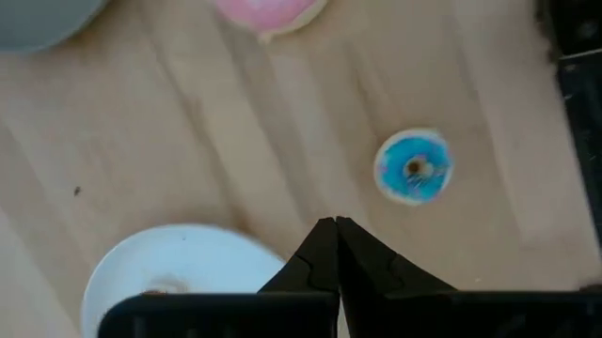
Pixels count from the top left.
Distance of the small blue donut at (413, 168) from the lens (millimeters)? About 192 millimeters.
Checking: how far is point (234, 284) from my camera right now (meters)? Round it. About 0.24 meters.
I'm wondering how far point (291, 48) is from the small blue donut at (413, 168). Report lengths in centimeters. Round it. About 11 centimeters.
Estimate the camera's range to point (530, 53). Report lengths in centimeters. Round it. About 18 centimeters.
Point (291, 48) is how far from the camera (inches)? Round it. About 8 inches.
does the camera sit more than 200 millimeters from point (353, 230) No.
